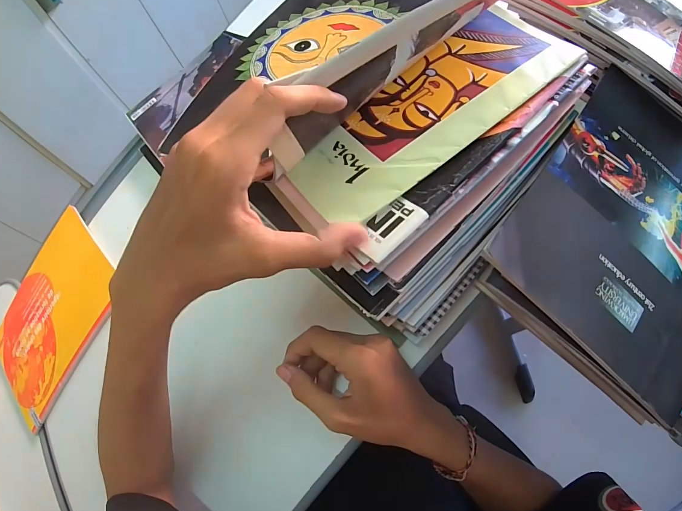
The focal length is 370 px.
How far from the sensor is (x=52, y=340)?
1.264 feet

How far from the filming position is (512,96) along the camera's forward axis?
9.35 inches

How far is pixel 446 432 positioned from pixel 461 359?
2.538ft

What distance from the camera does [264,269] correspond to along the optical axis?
19.6cm

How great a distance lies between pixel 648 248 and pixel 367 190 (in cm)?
25.1

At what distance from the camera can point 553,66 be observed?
0.782 ft

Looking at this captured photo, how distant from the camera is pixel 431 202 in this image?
0.715 feet

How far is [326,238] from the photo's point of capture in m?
0.20

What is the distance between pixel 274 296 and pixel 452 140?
245 millimetres

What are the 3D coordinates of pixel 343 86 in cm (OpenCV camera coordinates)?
(0.2, -10.3, 20.7)

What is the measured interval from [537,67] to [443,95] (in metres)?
0.09

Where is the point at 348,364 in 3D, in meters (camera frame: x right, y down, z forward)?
(0.006, 0.079, 0.259)

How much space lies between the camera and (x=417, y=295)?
26.7 cm

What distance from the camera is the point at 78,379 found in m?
0.37

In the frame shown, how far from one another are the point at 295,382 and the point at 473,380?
87.7 cm

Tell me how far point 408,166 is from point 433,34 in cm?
9.7

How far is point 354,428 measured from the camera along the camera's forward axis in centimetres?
26.1

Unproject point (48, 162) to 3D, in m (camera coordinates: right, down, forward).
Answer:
(-1.177, -0.375, 1.107)
